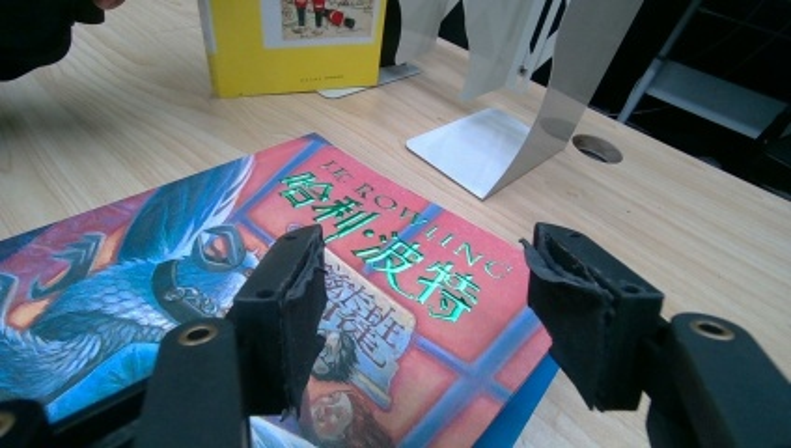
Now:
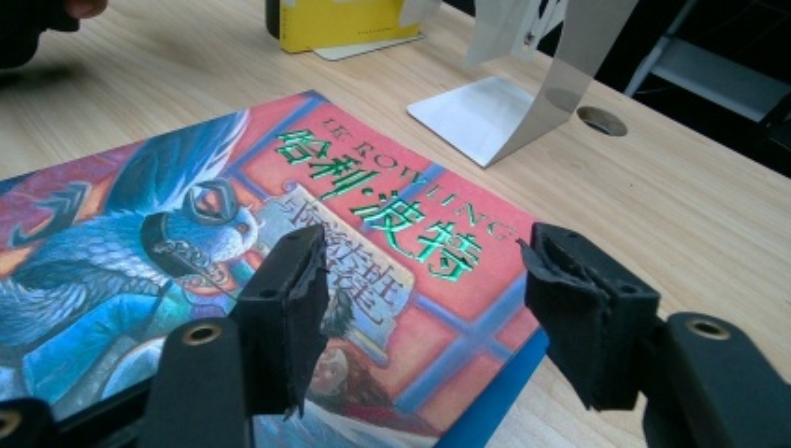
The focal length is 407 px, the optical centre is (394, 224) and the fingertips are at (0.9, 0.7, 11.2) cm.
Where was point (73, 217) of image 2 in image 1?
[88, 268]
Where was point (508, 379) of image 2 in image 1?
[510, 417]
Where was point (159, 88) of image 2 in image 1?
[169, 134]
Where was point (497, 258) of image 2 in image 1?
[494, 297]
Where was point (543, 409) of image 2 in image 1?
[548, 444]
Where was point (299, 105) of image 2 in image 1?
[302, 148]
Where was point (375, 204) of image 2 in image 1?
[377, 245]
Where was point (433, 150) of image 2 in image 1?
[432, 183]
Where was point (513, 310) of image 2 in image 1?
[512, 350]
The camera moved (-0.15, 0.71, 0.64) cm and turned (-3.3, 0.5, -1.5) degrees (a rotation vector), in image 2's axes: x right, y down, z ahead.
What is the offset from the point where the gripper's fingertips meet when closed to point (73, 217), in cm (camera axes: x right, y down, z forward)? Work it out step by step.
In image 1: (88, 268)
Lens distortion: small
Corrected for the turn = (88, 268) rotated by (3.3, -0.5, 1.5) degrees = (83, 237)
Parallax in y = 237 - 217 = 20 px
Pixels from centre = 237 - 224 = 13 px
Depth = (focal length * move down - pixels from centre * move ahead) / parallax = (407 * 0.71 - 13 * 0.64) / 20 = (288.97 - 8.32) / 20 = 280.65 / 20 = 14.0 cm
Right of the camera = (x - centre x) * depth / focal length = (73 - 394) * 14.0 / 407 = -11.0 cm
Down from the camera = (y - centre y) * depth / focal length = (217 - 224) * 14.0 / 407 = -0.2 cm
From the fingertips = (right, down, depth) - fingertips = (-11.0, -0.2, 14.0) - (0.9, 0.7, 11.2) = (-11.9, -0.9, 2.8) cm
Would the fingertips close on that exact spot? no
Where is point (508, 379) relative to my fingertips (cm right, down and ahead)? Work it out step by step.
In image 1: (510, 417)
Lens distortion: small
Corrected for the turn = (510, 417) rotated by (3.3, -0.5, 1.5) degrees = (499, 391)
Parallax in y = 391 - 379 = 12 px
Pixels from centre = 391 - 224 = 167 px
Depth = (focal length * move down - pixels from centre * move ahead) / parallax = (407 * 0.71 - 167 * 0.64) / 12 = (288.97 - 106.88) / 12 = 182.09 / 12 = 15.2 cm
Right of the camera = (x - centre x) * depth / focal length = (508 - 394) * 15.2 / 407 = 4.3 cm
Down from the camera = (y - centre y) * depth / focal length = (379 - 224) * 15.2 / 407 = 5.8 cm
From the fingertips = (right, down, depth) - fingertips = (4.3, 5.8, 15.2) - (0.9, 0.7, 11.2) = (3.4, 5.1, 4.0) cm
Would the fingertips close on that exact spot? no
